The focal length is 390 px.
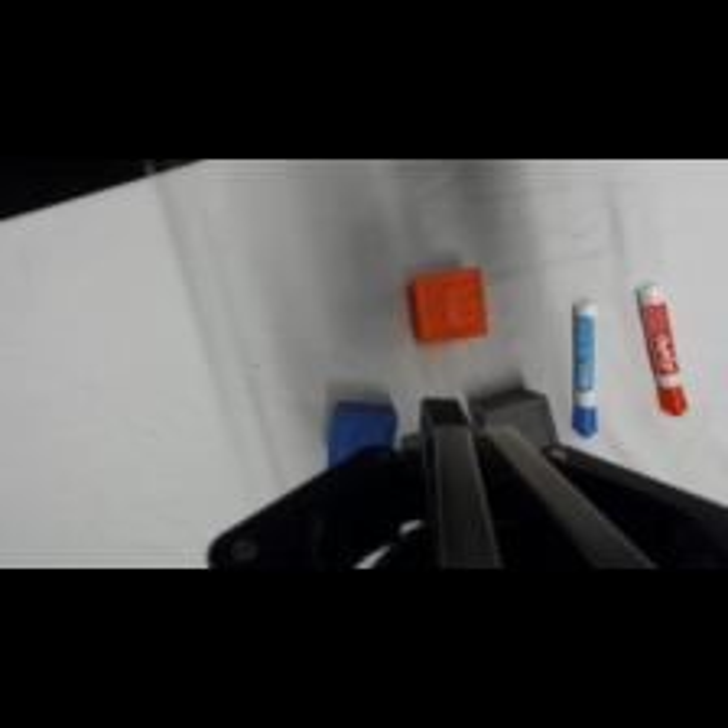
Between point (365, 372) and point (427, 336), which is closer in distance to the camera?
point (427, 336)

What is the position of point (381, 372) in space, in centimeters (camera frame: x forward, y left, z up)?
(37.2, -1.6, -0.3)

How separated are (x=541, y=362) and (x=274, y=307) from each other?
0.839 feet

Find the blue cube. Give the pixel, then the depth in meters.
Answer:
(362,430), 0.327 meters

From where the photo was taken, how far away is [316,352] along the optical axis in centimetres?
37.0

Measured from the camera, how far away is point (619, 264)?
363 millimetres

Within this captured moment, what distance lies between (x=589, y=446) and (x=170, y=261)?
432 millimetres

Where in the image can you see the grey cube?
[508, 404]

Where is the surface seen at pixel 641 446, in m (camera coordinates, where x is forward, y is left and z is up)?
(0.377, -0.265, -0.075)

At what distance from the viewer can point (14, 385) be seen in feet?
1.22

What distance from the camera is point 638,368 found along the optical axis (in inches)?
14.60

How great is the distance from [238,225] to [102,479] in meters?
0.28

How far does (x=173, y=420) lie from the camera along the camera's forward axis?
1.233ft

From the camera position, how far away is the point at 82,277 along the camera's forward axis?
0.36 metres

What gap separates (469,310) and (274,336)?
7.00 inches

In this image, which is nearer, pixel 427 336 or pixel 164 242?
pixel 427 336

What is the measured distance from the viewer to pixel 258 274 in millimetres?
365

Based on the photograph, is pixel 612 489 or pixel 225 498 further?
pixel 225 498

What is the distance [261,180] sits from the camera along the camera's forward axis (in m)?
0.36
